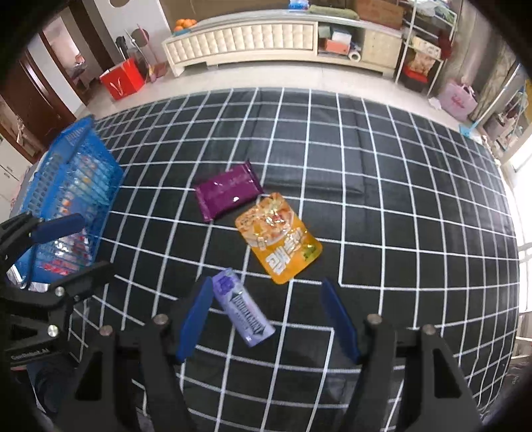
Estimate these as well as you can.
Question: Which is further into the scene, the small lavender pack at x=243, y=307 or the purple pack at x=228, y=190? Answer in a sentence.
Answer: From the camera's viewpoint, the farther of the small lavender pack at x=243, y=307 and the purple pack at x=228, y=190 is the purple pack.

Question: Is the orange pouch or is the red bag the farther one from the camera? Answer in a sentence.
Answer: Out of the orange pouch and the red bag, the one further from the camera is the red bag.

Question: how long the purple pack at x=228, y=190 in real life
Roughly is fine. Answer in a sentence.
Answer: From one end to the other, the purple pack at x=228, y=190 is roughly 0.08 metres.

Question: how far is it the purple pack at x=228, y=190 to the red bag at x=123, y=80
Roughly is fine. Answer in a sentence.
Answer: The estimated distance from the red bag to the purple pack at x=228, y=190 is 1.98 metres.

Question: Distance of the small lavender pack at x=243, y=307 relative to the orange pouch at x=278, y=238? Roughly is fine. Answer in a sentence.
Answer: The 3D distance between the orange pouch and the small lavender pack at x=243, y=307 comes to 0.08 metres.

